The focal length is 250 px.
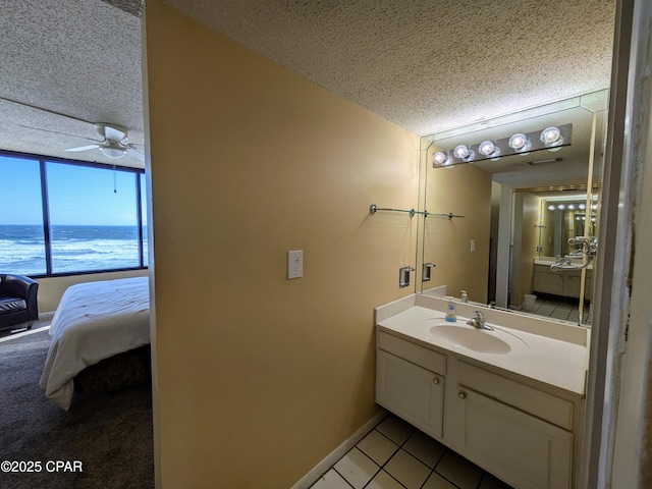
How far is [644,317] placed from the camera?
0.68 feet

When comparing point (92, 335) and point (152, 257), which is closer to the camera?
point (152, 257)

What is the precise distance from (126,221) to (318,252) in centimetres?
455

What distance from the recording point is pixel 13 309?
9.61ft

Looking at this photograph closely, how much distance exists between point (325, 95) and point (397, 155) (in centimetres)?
71

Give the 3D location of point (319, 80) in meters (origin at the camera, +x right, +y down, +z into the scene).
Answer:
(-0.03, -0.82, 1.26)

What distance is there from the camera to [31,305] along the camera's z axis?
10.2 feet

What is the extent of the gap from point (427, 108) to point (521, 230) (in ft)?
3.42

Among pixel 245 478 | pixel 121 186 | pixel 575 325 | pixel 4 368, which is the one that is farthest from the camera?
pixel 121 186

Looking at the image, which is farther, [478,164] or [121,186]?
[121,186]

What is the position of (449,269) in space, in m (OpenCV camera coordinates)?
(1.00, 0.20, 2.02)

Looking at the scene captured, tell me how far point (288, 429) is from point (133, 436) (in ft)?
3.97

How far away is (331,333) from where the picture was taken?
1.44 meters

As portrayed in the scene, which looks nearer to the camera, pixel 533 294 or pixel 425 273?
pixel 533 294

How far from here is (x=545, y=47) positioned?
0.99 meters

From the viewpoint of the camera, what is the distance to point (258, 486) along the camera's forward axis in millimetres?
1183

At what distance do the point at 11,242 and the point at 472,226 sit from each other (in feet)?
19.7

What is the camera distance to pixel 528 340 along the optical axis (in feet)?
4.80

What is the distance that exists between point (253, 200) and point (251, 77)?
1.68 feet

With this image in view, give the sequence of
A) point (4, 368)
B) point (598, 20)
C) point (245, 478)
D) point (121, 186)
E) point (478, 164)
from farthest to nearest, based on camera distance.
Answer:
point (121, 186) → point (4, 368) → point (478, 164) → point (245, 478) → point (598, 20)

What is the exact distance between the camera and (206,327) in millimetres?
987

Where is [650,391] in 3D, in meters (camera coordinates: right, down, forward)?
(0.27, 0.12, 0.21)

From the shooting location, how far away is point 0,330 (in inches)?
119
